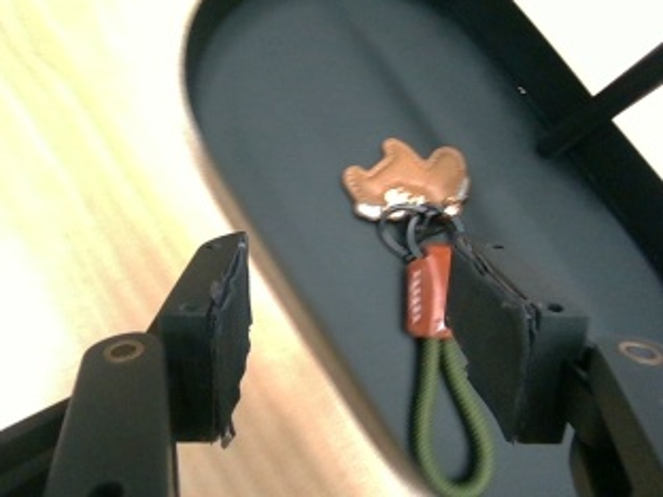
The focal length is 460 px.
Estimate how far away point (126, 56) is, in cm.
22.3
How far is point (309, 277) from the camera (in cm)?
20.5
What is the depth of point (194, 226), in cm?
20.7
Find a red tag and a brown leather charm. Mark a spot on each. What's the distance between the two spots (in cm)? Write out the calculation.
Red tag: at (430, 268), depth ≈ 20.2 cm
Brown leather charm: at (409, 179), depth ≈ 21.6 cm
Gap in the image plane ≈ 4.1 cm
Depth gap = 21.6 - 20.2 = 1.4 cm
Distance = sqrt(gap in the image plane^2 + depth gap^2) = sqrt(4.1^2 + 1.4^2) = 4.3 cm
